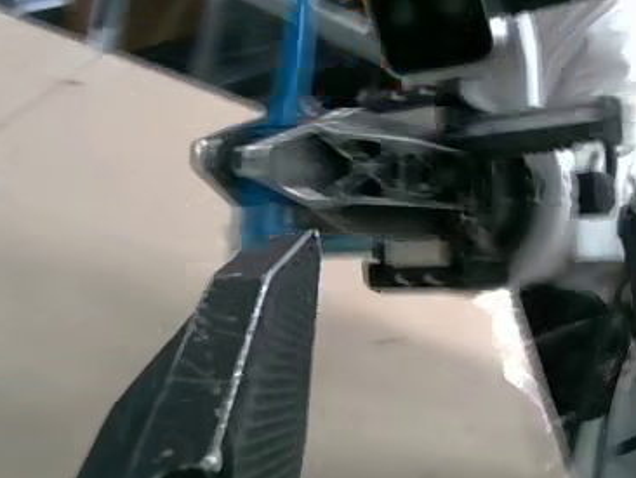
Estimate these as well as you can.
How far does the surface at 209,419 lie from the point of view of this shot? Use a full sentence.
Judging by eye, the surface at 209,419 is 6.3 cm from the camera.
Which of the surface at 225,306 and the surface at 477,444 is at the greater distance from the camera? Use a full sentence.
Checking the surface at 225,306 against the surface at 477,444, the farther from the camera turns out to be the surface at 477,444.
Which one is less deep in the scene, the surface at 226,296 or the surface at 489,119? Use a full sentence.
Between the surface at 226,296 and the surface at 489,119, the one that comes first in depth is the surface at 226,296.
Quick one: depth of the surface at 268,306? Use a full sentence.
Seen from the camera, the surface at 268,306 lies at a depth of 7.7 cm.
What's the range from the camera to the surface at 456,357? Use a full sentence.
Measured from the camera, the surface at 456,357 is 42.5 cm away.
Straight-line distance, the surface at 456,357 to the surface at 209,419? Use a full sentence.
The distance from the surface at 456,357 to the surface at 209,419 is 37.8 cm.
